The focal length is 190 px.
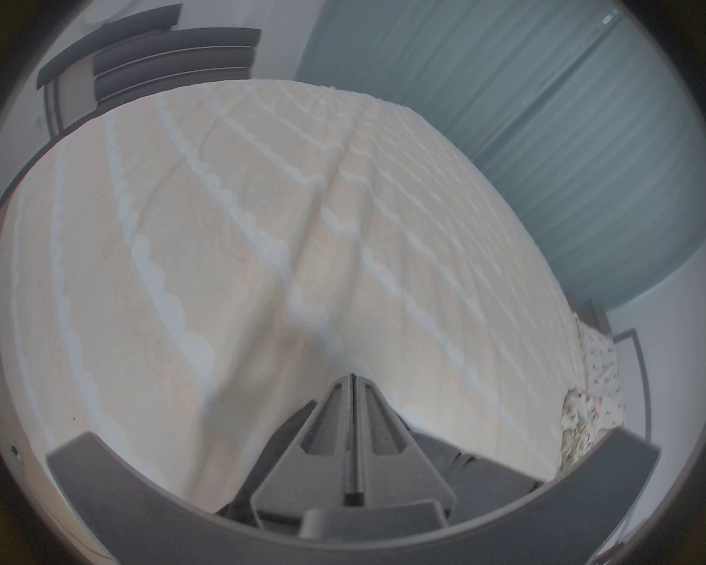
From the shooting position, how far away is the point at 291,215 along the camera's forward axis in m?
0.144

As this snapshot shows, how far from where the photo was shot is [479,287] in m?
0.243

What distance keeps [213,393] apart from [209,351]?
2.3 cm

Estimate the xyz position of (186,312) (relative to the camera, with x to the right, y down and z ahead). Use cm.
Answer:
(-9.7, 1.7, 9.1)

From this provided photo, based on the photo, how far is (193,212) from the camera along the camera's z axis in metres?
0.116

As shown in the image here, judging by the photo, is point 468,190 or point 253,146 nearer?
point 253,146

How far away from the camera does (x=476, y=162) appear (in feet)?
3.175

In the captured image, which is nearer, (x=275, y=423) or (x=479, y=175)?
(x=275, y=423)

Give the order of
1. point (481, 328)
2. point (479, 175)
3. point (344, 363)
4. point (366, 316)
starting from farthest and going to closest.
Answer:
point (479, 175) → point (481, 328) → point (366, 316) → point (344, 363)

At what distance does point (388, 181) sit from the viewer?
0.249m

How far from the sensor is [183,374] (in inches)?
3.02

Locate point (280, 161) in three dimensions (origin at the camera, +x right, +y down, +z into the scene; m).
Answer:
(-0.077, -0.131, 0.180)

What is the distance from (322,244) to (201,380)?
4.86 inches

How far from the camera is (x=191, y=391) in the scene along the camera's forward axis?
0.075 meters

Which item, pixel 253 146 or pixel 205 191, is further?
pixel 253 146

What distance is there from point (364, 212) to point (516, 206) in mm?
1390

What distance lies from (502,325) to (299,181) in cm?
32.7

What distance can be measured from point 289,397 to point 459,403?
0.506ft

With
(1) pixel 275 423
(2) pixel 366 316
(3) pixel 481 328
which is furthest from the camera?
(3) pixel 481 328

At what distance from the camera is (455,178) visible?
433 millimetres

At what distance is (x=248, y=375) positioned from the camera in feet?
0.296

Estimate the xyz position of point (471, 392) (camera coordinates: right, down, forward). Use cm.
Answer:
(12.2, 11.1, 15.8)

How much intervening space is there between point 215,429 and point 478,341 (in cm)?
25.0
